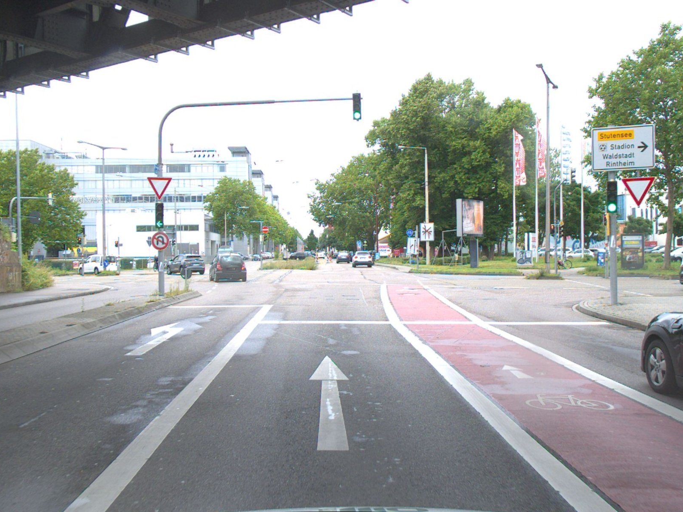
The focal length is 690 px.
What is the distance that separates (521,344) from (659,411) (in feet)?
15.5

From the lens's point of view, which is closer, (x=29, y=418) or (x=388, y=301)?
(x=29, y=418)

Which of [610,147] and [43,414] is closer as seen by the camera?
[43,414]

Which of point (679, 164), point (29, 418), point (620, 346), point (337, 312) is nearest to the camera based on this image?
point (29, 418)

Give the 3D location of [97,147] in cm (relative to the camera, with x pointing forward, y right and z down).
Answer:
(5545, -1972, -832)

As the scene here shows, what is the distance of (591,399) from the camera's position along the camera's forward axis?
759 centimetres

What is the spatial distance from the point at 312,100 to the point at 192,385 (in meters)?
15.6

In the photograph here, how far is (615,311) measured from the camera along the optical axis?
16.7 metres

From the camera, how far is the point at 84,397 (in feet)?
24.9

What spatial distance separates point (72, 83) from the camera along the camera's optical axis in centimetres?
1470

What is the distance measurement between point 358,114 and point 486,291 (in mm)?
9155

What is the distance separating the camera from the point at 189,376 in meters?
8.79

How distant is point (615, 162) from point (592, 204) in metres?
59.2

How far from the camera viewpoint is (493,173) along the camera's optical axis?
257 feet

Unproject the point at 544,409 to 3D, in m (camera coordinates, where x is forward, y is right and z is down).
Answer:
(7.06, 2.07, 1.49)

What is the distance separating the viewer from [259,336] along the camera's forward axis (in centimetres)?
1319

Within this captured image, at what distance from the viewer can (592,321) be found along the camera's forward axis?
1591 centimetres

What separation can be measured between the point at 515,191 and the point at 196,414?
73.5 m

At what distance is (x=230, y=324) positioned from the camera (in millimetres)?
15364

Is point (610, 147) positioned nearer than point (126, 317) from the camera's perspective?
No

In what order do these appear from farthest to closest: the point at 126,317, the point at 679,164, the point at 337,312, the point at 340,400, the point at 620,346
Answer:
the point at 679,164 > the point at 337,312 > the point at 126,317 > the point at 620,346 > the point at 340,400

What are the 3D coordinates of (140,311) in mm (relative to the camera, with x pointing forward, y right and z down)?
(17555, -5136, 1344)

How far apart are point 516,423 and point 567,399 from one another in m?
1.40
